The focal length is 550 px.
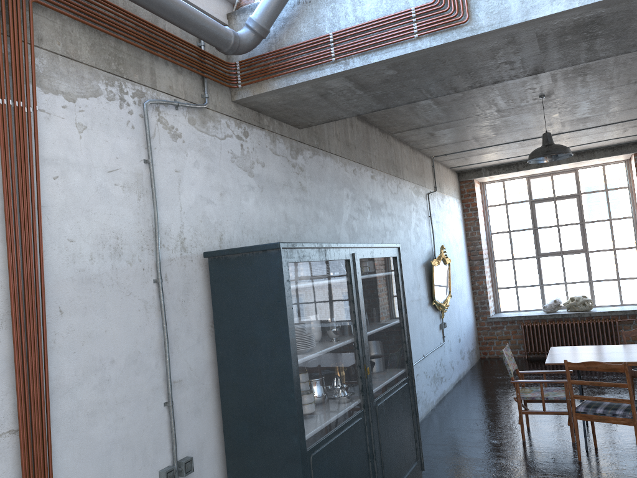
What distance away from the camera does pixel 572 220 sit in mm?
11398

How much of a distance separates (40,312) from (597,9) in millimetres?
3346

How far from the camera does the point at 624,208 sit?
36.1 feet

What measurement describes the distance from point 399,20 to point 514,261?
9.32 meters

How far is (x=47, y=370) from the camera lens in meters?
2.44

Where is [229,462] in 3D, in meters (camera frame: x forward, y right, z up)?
(3.45, -0.55, -1.40)

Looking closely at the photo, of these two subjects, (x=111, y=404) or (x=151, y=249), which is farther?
(x=151, y=249)

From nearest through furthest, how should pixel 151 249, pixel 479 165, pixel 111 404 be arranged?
1. pixel 111 404
2. pixel 151 249
3. pixel 479 165

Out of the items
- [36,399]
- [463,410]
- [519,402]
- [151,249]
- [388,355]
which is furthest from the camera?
[463,410]

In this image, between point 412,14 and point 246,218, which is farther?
point 246,218

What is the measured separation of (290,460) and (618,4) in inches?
127

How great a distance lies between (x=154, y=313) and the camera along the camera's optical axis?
10.3 feet

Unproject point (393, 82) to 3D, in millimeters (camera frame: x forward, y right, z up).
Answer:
(4058, 551, 1151)

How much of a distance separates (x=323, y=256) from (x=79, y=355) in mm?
1740

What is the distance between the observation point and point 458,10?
3.36 metres

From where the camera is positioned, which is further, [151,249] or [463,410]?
[463,410]

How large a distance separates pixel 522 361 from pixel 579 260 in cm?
252

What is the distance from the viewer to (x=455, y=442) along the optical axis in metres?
6.33

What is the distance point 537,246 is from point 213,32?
9.85 meters

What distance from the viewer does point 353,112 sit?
474cm

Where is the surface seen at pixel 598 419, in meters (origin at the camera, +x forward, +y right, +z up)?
(5.28, 2.68, -1.73)

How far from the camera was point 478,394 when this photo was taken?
27.7 feet

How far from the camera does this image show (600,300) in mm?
11150
